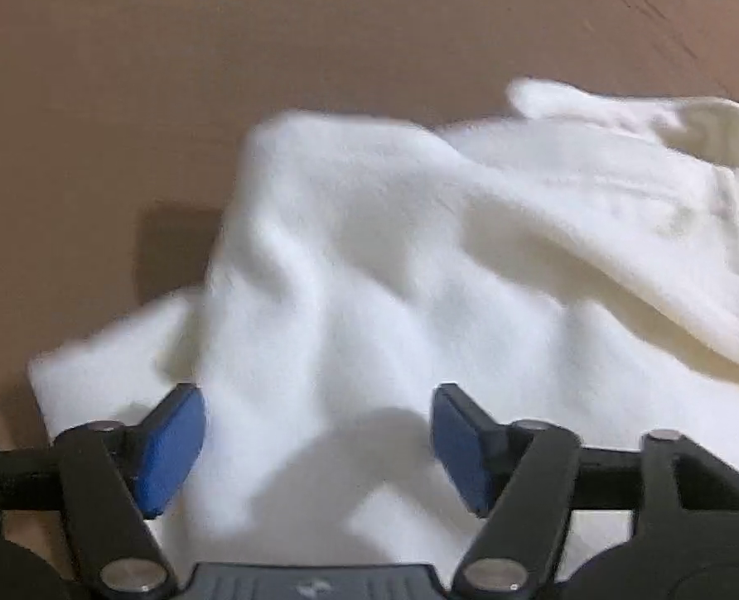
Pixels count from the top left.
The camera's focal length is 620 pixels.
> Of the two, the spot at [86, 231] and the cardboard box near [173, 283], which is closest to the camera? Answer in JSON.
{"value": null}
> Check whether the distance from the camera to the cream-white fleece garment near [509, 271] exceeds 8 cm. Answer in JSON.
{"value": true}
